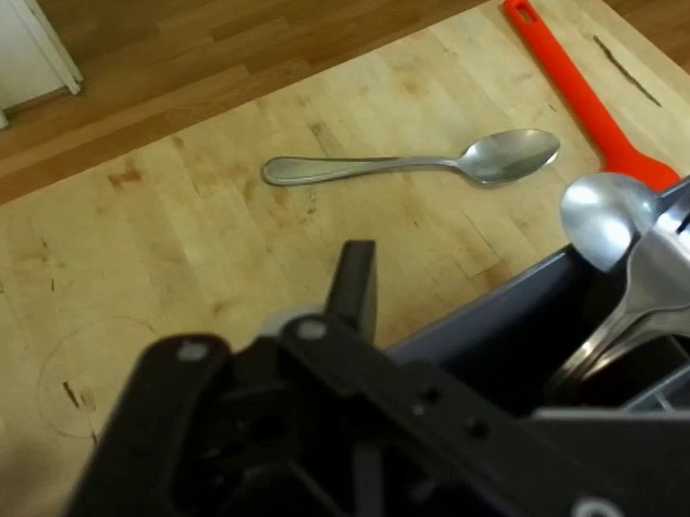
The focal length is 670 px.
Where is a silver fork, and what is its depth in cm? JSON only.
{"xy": [685, 254], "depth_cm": 22.9}
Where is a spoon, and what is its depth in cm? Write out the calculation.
Position in the image: (507, 154)
Edges: (271, 183), (558, 150)
Apparent span = sqrt((558 - 271)^2 + (183 - 150)^2) = 289 px
Actual span: about 18.8 cm
Distance = focal length * actual span / apparent span = 670 * 18.8 / 289 = 43.6 cm
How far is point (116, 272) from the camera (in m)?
0.407
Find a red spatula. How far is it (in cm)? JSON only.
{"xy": [624, 160], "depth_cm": 44.0}
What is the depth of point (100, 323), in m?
0.389
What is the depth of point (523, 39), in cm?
51.8
